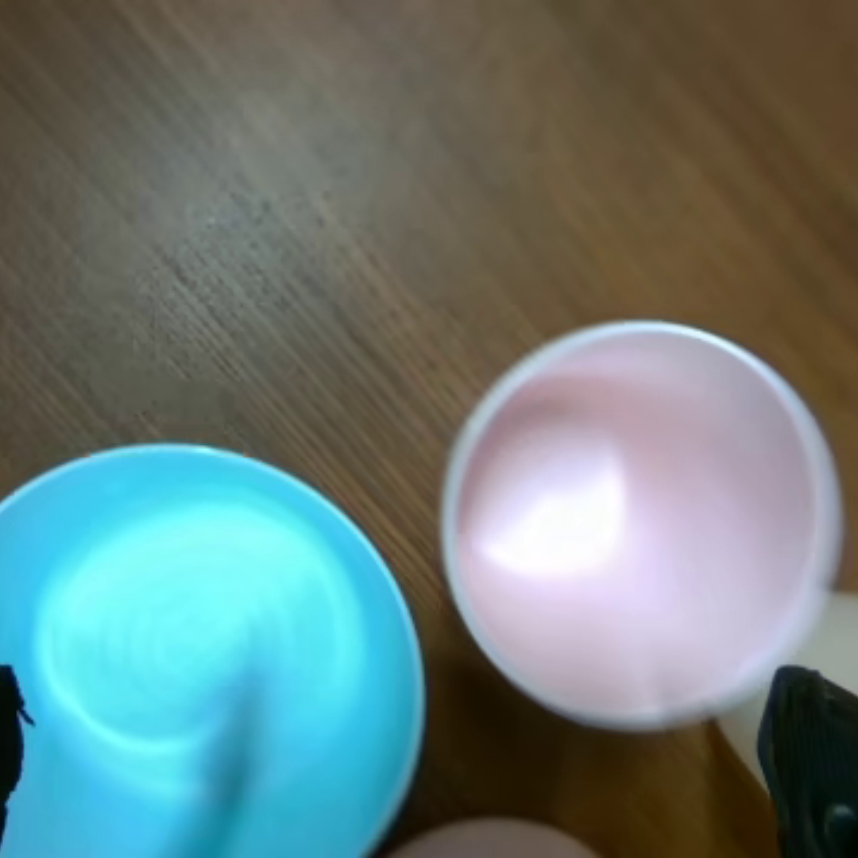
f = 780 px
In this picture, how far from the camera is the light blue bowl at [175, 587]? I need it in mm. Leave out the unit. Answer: 227
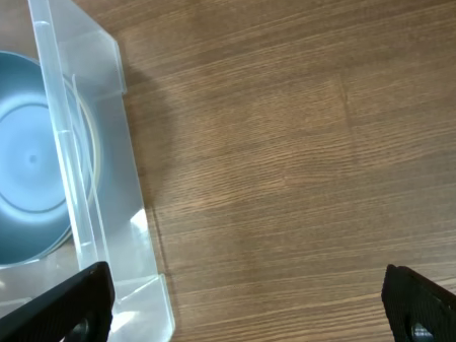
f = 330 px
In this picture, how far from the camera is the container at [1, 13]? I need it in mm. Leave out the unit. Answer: 308
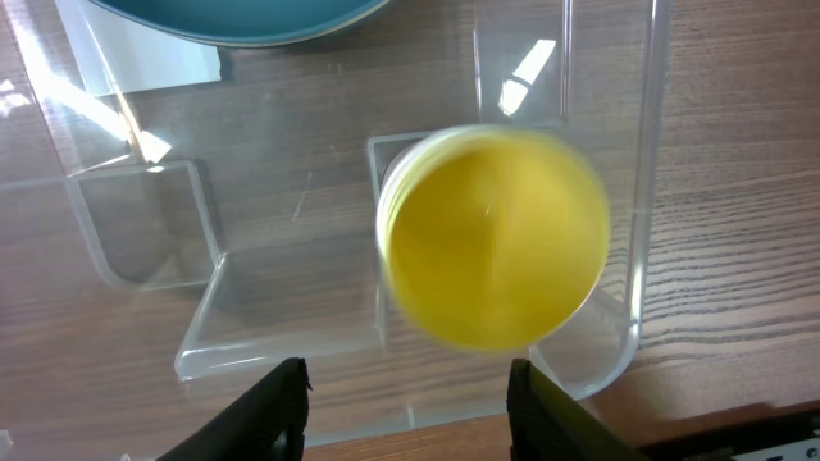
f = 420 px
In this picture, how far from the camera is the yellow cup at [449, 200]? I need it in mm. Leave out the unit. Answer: 137
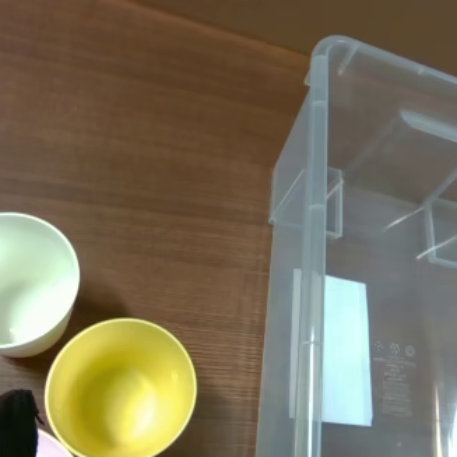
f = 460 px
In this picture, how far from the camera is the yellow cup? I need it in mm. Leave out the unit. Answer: 308
